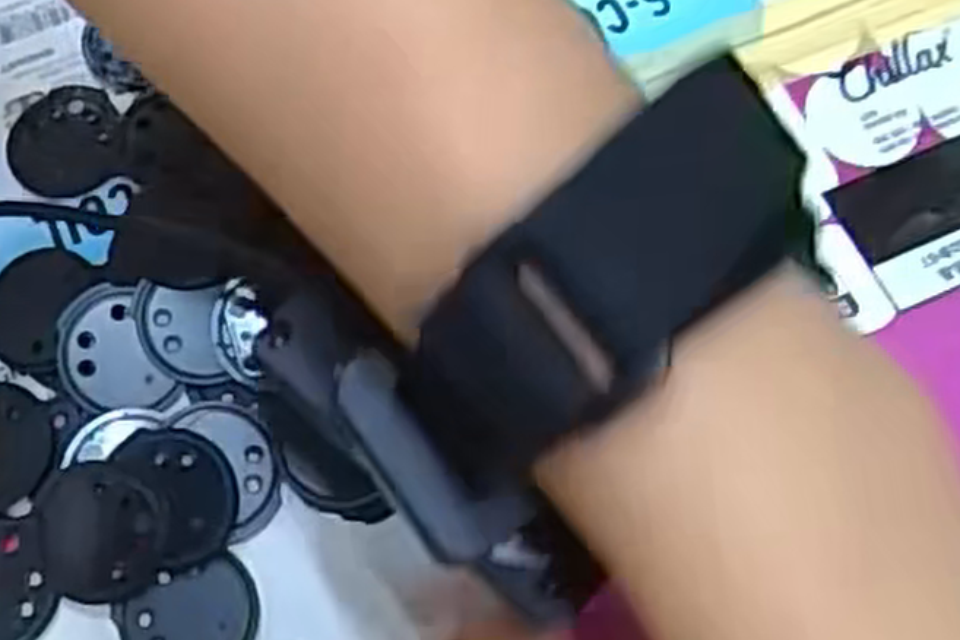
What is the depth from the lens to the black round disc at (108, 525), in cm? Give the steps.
Edge pixels: (99, 461), (99, 606)
Real span across the view ≈ 3.1 cm
Span in the image = 606 - 461 = 145 px
Focal length ≈ 1150 px
Depth = focal length × real span / span in the image = 1150 × 3.1 / 145 = 24.6 cm
